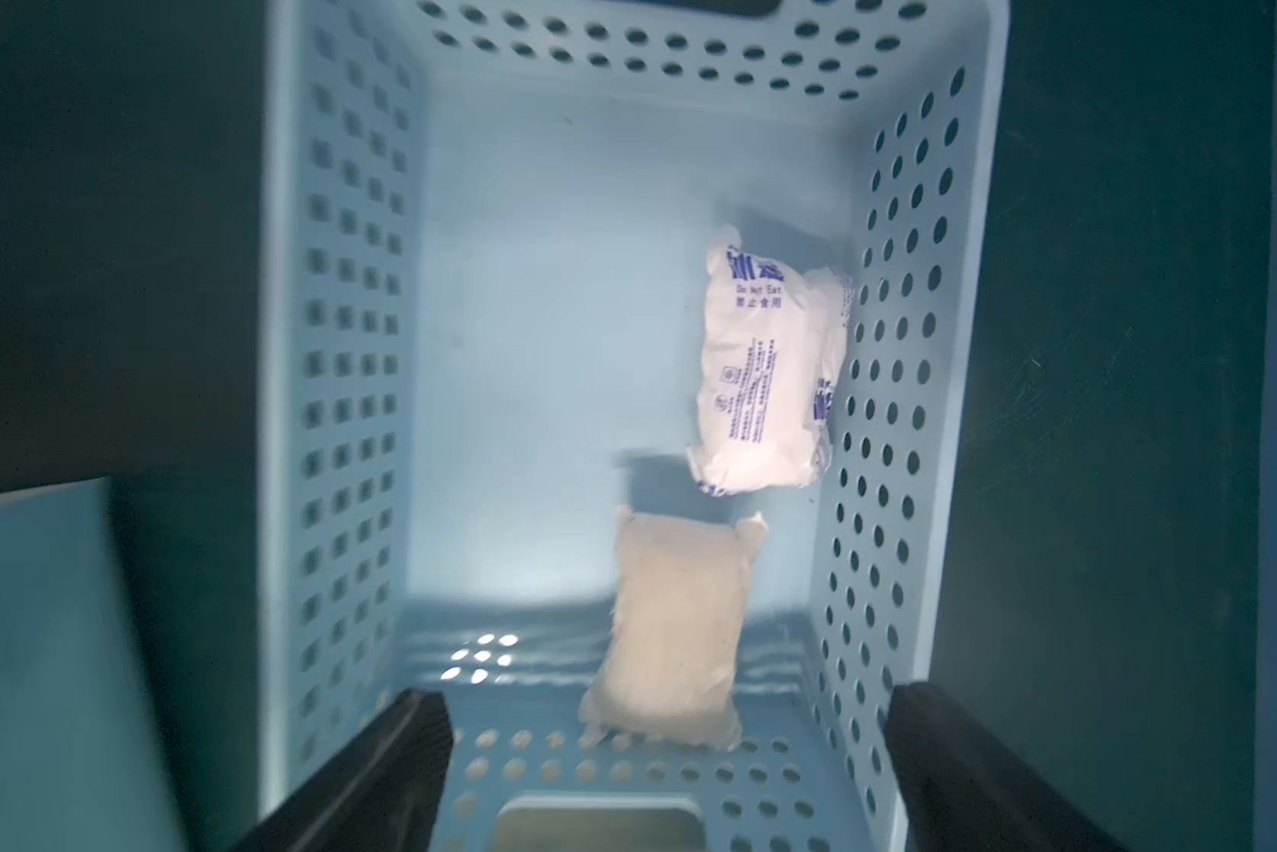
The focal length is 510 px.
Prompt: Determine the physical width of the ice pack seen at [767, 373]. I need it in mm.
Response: approximately 60 millimetres

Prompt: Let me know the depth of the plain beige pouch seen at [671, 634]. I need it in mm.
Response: approximately 218 millimetres

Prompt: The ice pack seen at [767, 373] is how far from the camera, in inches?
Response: approximately 8.2 inches

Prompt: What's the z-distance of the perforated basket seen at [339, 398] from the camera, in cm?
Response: approximately 18.5 centimetres

